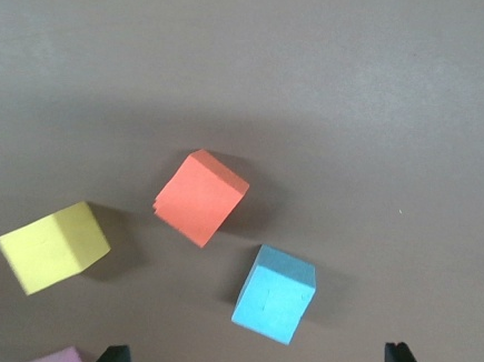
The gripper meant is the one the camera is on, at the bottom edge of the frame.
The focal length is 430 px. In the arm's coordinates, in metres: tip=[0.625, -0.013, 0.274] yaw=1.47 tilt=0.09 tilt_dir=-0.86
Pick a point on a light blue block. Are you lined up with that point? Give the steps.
Light blue block: pixel (274, 294)
Going straight down, the gripper lands at: (291, 202)
Gap right in the image ≈ -0.014 m
Gap up in the image ≈ -0.074 m
Image right, in the arm's axes = (cos(yaw), sin(yaw)) = (cos(1.47), sin(1.47)) = (0.101, 0.995)
Image up, in the arm's axes = (-sin(yaw), cos(yaw)) = (-0.995, 0.101)
Move = gap right × image right + gap up × image up = -0.014 × (0.101, 0.995) + (-0.074) × (-0.995, 0.101) = (0.072, -0.021) m
New position = tip + move = (0.625, -0.013) + (0.072, -0.021) = (0.697, -0.034) m
Length of the move = √(0.072² + (-0.021)²) = 0.075 m
Lined up (within 0.02 m)? 0.075 ≥ 0.02, so no
